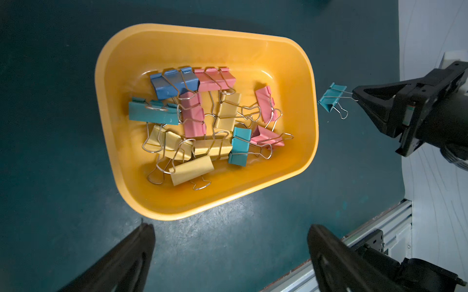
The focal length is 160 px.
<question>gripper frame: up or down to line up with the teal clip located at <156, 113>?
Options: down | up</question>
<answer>up</answer>
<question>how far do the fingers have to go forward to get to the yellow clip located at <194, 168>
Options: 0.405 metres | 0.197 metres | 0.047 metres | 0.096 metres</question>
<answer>0.096 metres</answer>
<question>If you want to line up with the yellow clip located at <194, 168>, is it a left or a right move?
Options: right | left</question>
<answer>left</answer>
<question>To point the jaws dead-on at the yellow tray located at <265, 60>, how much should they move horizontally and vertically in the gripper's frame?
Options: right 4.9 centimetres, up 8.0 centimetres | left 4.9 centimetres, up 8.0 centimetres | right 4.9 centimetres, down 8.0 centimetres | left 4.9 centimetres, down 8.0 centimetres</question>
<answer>right 4.9 centimetres, up 8.0 centimetres</answer>
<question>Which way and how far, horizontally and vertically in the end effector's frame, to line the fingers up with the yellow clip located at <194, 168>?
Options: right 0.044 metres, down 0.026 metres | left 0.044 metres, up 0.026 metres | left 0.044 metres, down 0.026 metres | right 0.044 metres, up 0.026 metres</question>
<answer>left 0.044 metres, down 0.026 metres</answer>
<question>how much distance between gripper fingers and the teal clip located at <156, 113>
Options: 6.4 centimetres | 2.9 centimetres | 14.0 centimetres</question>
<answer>14.0 centimetres</answer>
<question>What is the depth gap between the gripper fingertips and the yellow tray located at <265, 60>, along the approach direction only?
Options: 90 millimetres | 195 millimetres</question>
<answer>195 millimetres</answer>
